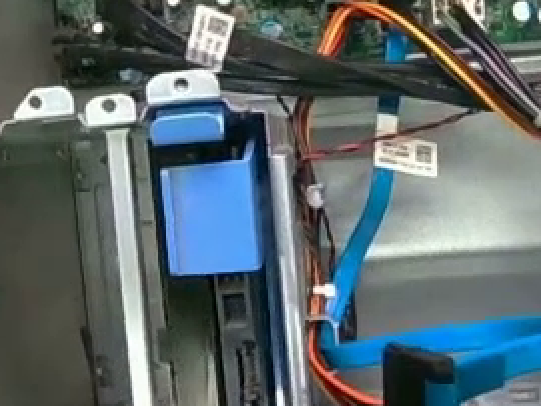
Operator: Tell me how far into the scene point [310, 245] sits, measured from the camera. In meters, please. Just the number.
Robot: 0.271
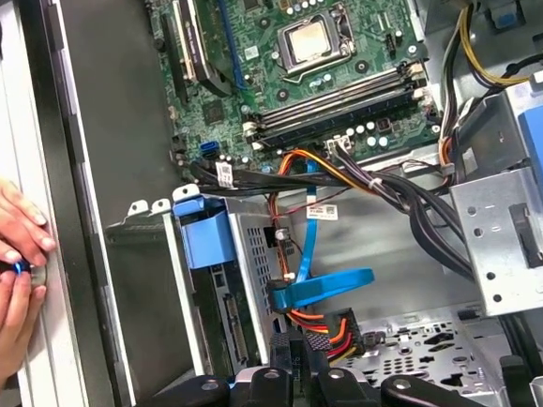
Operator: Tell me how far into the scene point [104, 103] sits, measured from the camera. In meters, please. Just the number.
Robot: 0.281
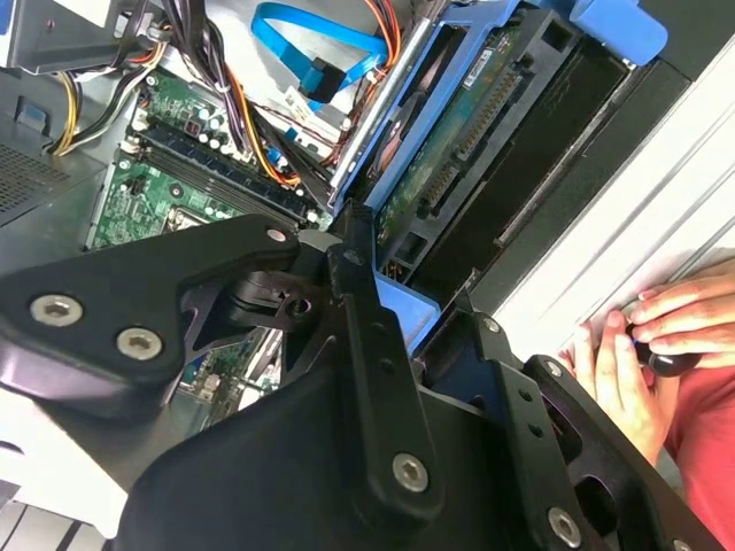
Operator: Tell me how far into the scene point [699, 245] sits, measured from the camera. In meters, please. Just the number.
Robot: 0.411
